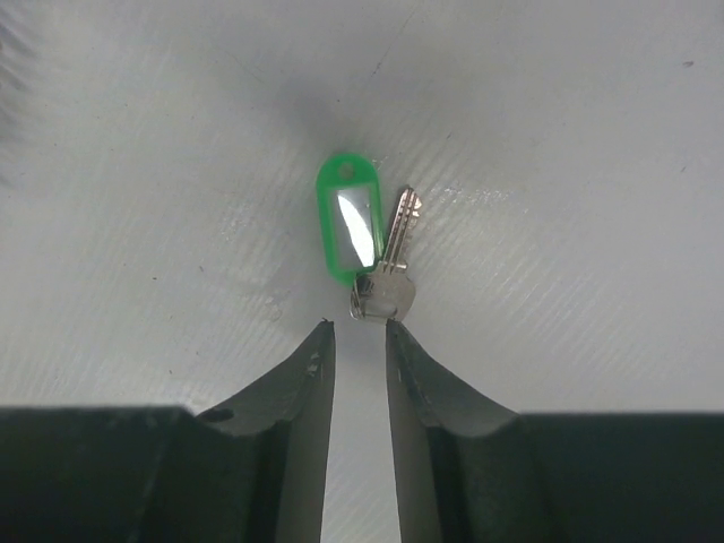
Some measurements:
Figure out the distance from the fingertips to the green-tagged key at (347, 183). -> It's 0.051 metres.
